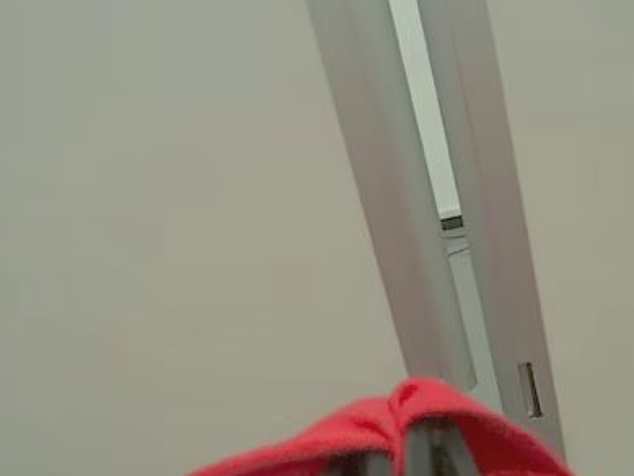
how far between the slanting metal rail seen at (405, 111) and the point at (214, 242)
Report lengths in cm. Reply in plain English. The straight-line distance between the slanting metal rail seen at (405, 111) and the point at (214, 242) is 12.9 centimeters.
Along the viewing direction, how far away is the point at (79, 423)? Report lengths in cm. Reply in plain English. The point at (79, 423) is at a depth of 52.0 centimeters.
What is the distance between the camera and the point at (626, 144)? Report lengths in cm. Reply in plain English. The depth of the point at (626, 144) is 40.3 centimeters.
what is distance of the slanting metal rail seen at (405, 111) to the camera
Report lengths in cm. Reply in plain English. The camera depth at the slanting metal rail seen at (405, 111) is 42.9 centimeters.
